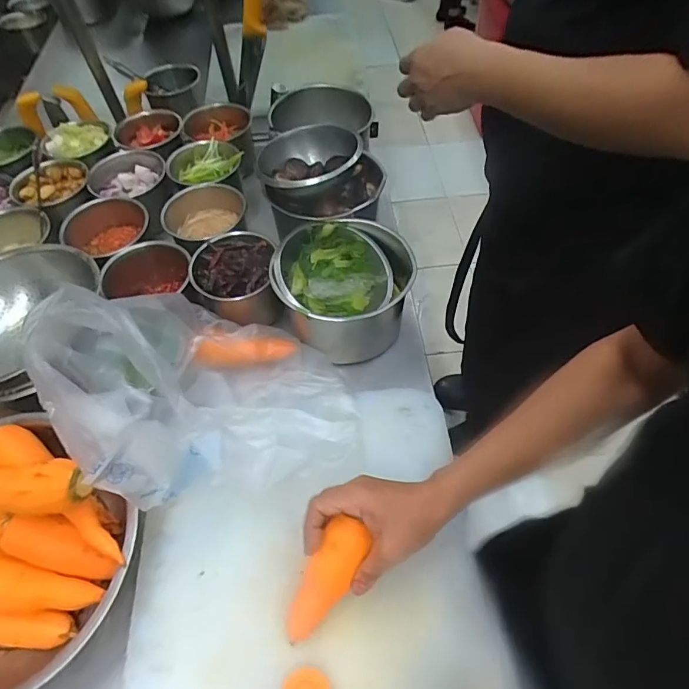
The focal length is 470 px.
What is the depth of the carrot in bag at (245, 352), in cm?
59.8
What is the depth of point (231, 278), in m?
0.610
